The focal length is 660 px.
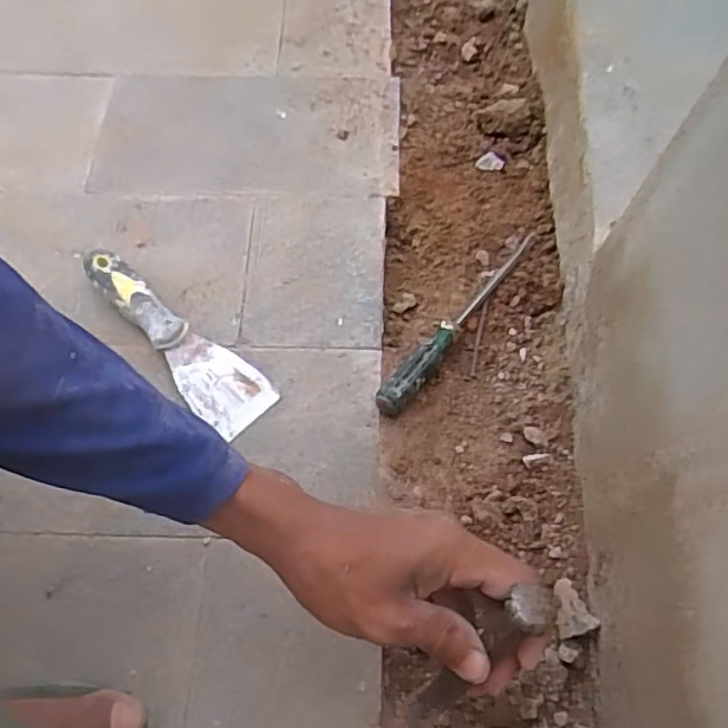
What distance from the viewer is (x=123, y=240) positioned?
1.881 feet

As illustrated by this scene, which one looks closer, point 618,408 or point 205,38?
point 618,408

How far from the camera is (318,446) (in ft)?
1.58

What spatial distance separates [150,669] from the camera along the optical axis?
408 millimetres

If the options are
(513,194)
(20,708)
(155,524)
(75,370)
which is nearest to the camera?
(75,370)

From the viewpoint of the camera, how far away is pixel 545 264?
56.6 cm

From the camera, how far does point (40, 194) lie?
1.984 feet

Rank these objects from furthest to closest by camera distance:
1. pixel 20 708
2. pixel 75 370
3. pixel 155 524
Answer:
1. pixel 155 524
2. pixel 20 708
3. pixel 75 370

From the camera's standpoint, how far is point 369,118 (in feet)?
2.10

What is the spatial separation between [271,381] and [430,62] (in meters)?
0.40

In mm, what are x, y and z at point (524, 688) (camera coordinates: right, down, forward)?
(105, 212, 414)

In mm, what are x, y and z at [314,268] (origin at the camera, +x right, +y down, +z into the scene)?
(-41, -77, 555)

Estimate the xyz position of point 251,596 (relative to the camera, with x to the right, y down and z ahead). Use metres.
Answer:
(-0.075, 0.155, 0.427)

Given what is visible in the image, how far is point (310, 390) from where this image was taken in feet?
1.65

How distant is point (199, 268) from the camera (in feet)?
1.83

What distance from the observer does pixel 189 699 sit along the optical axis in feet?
1.31

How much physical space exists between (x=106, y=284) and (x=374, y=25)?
39.0 cm

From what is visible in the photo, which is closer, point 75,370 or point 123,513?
point 75,370

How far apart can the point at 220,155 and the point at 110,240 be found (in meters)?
0.13

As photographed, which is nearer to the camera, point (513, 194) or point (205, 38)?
point (513, 194)

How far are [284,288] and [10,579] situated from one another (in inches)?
11.55

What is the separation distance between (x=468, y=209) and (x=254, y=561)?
0.36 meters

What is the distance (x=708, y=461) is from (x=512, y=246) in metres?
0.31
